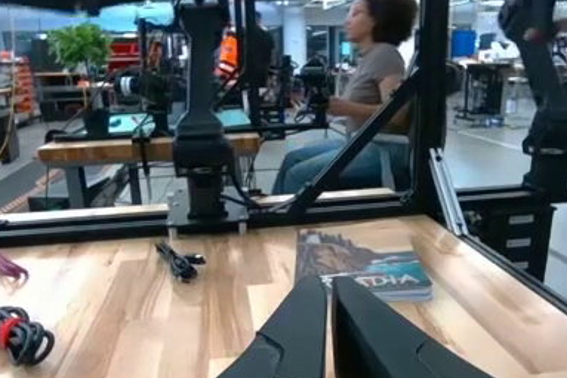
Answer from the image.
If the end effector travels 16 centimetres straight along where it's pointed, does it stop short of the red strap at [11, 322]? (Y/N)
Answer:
Y.
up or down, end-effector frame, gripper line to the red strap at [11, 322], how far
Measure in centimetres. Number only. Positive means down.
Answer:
19.1
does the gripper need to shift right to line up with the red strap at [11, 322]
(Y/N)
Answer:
N.
